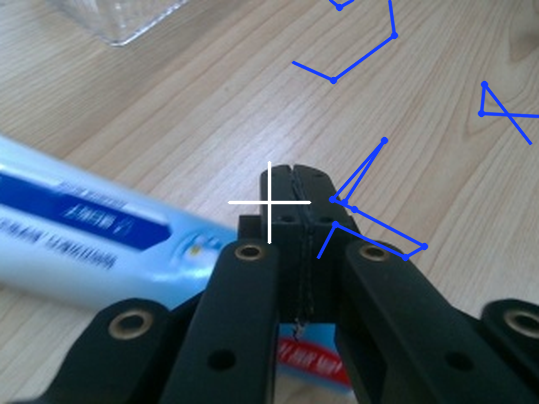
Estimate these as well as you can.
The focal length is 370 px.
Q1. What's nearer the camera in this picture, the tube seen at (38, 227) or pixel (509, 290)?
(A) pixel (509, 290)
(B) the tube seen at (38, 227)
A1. B

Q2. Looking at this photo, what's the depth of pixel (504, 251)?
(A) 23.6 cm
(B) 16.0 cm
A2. B

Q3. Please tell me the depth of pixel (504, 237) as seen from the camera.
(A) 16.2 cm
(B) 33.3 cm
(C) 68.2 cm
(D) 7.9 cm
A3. A

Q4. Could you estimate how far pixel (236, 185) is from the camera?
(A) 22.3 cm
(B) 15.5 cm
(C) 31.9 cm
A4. B

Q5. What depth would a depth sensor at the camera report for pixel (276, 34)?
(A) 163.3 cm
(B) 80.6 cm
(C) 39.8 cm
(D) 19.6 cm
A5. D

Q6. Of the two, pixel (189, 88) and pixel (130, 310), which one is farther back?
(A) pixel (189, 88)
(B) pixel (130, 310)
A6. A

